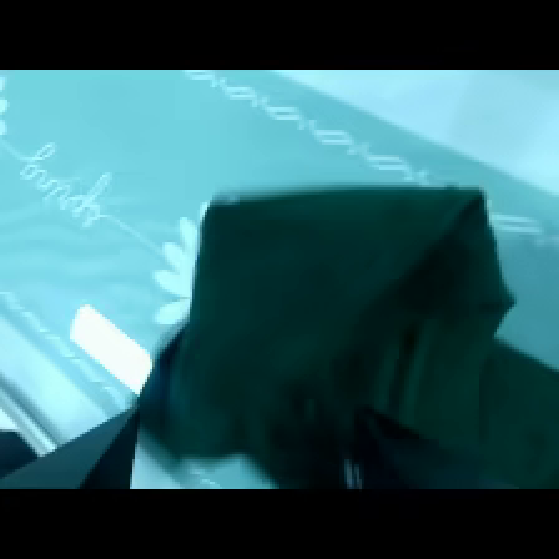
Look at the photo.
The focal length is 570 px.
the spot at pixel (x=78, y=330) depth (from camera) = 469 mm
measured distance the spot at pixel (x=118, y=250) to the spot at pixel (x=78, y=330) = 83 mm
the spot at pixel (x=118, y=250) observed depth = 431 mm
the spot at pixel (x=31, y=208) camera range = 496 mm
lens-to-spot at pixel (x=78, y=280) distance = 463 mm
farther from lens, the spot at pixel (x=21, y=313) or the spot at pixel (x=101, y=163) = The spot at pixel (x=21, y=313)
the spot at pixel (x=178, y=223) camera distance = 394 mm
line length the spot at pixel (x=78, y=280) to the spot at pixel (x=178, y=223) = 119 mm
